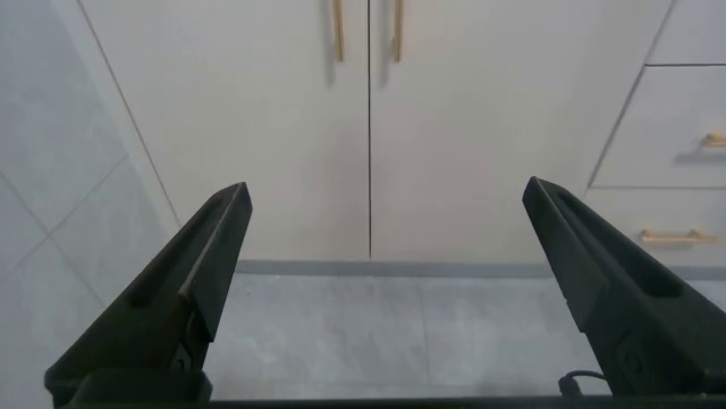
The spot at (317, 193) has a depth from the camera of 68cm.
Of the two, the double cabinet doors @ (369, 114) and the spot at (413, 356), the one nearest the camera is the double cabinet doors @ (369, 114).
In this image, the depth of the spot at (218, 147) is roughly 62cm.
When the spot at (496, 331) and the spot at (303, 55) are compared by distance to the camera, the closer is the spot at (303, 55).
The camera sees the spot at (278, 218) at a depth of 72cm.
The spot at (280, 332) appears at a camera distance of 79cm.
